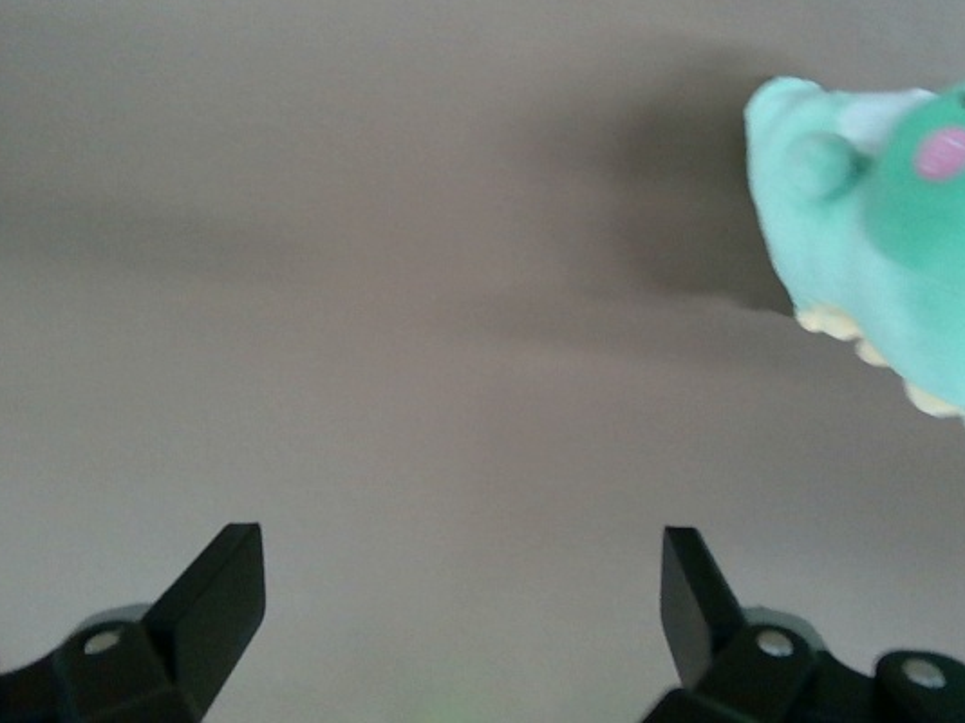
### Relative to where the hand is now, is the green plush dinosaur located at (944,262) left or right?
I'm going with right.

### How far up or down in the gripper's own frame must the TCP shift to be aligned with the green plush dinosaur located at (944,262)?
The gripper should go 6.2 centimetres up.

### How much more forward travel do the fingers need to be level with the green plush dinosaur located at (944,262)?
I'd say 6.2 centimetres.

